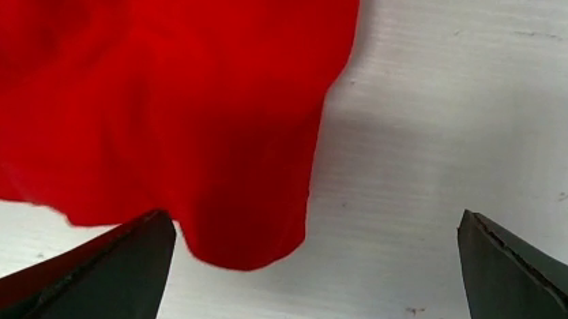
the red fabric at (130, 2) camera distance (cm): 15.9
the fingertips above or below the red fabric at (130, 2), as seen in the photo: below
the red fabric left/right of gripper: left
